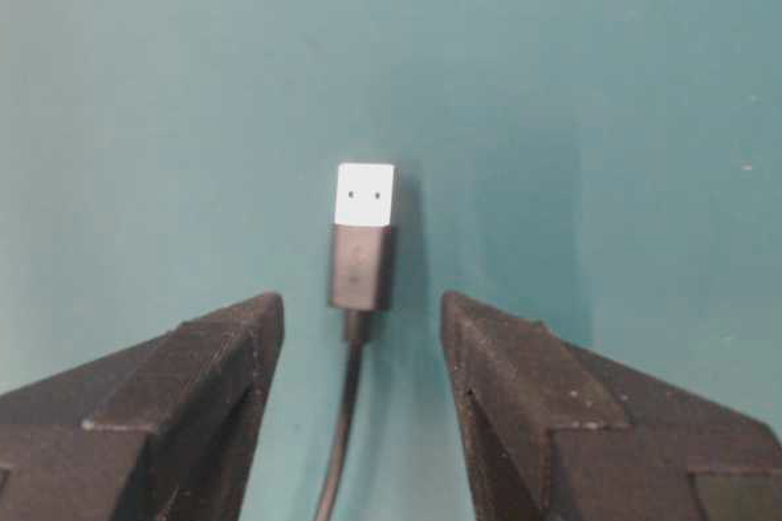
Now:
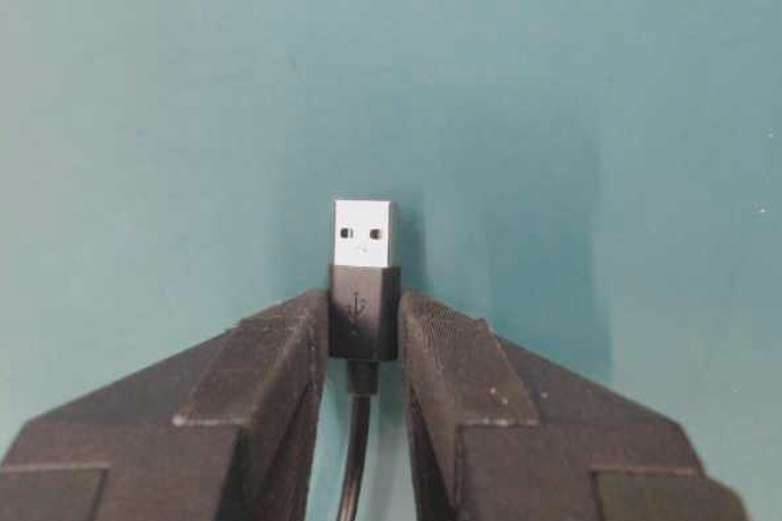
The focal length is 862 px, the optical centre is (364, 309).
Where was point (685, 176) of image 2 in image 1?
[619, 180]
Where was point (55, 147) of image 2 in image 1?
[85, 172]
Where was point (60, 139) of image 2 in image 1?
[89, 165]
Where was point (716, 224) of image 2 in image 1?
[648, 220]
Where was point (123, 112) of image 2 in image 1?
[142, 140]
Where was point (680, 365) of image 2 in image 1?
[627, 345]
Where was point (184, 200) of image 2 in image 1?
[193, 213]
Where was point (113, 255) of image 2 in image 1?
[133, 261]
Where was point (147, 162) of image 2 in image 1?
[162, 182]
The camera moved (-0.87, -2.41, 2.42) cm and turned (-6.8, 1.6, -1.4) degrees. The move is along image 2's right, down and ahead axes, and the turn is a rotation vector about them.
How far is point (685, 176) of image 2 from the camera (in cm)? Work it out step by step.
In image 1: (619, 180)
Lens distortion: small
Without the rotation = (619, 180) rotated by (6.8, -1.6, 1.4) degrees = (603, 81)
Disparity in y = 81 - 176 = -95 px
Pixels from centre = 81 - 309 = -228 px
Depth = (focal length * move down - pixels from centre * move ahead) / disparity = (862 * (-2.41) - (-228) * 2.42) / (-95) = (-2077.42 - (-551.76)) / (-95) = -1525.66 / (-95) = 16.1 cm
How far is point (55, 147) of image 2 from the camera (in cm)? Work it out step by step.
In image 1: (85, 172)
Lens distortion: small
Without the rotation = (85, 172) rotated by (6.8, -1.6, 1.4) degrees = (55, 55)
Disparity in y = 55 - 147 = -92 px
Pixels from centre = 55 - 309 = -254 px
Depth = (focal length * move down - pixels from centre * move ahead) / disparity = (862 * (-2.41) - (-254) * 2.42) / (-92) = (-2077.42 - (-614.68)) / (-92) = -1462.74 / (-92) = 15.9 cm
